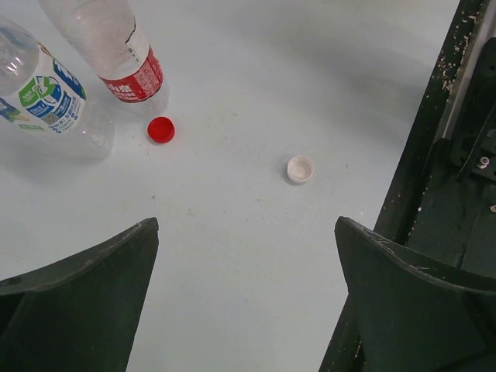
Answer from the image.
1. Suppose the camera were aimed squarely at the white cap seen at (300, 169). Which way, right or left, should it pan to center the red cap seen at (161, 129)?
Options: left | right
left
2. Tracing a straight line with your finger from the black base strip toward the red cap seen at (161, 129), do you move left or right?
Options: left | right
left
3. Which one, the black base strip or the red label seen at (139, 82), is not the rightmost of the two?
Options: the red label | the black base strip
the red label
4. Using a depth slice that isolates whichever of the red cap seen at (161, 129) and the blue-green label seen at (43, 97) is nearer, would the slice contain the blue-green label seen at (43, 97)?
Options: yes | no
yes
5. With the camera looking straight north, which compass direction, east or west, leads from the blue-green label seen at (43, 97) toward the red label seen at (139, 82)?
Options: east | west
east
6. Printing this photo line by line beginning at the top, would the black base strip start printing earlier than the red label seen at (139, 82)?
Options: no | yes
no
